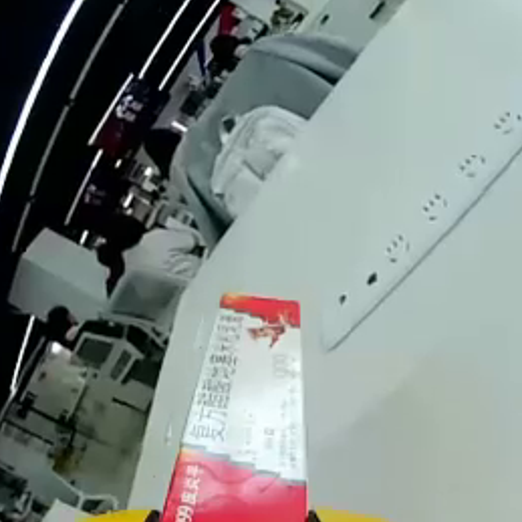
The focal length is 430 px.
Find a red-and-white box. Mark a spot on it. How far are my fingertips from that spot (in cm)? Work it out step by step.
Where the fingertips would meet: pixel (269, 498), depth ≈ 12.8 cm
Red-and-white box: pixel (234, 516), depth ≈ 10.6 cm
Forward = object depth − fingertip depth = 10.6 − 12.8 = -2.2 cm
Right of the fingertips ≈ -1.1 cm
Down from the fingertips ≈ -0.4 cm
Straight-line distance = √(forward² + right² + down²) = √((-2.2)² + (-1.1)² + (-0.4)²) = 2.5 cm
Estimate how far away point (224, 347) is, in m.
0.17
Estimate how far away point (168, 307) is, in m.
2.28
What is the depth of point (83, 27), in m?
3.32
